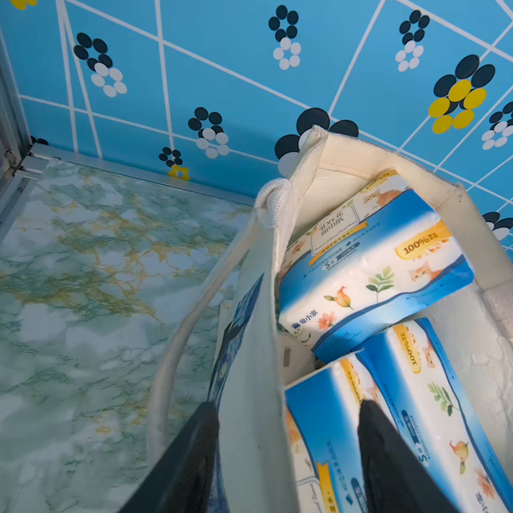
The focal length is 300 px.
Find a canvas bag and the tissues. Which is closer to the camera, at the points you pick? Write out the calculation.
Canvas bag: pixel (359, 157), depth ≈ 23.9 cm
Tissues: pixel (372, 270), depth ≈ 20.8 cm
Comparison: 20.8 < 23.9
Answer: tissues
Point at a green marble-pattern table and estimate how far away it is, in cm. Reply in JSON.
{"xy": [49, 297], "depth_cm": 34.8}
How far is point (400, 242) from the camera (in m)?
0.201
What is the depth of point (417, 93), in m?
0.466
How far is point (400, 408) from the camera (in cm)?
20.2
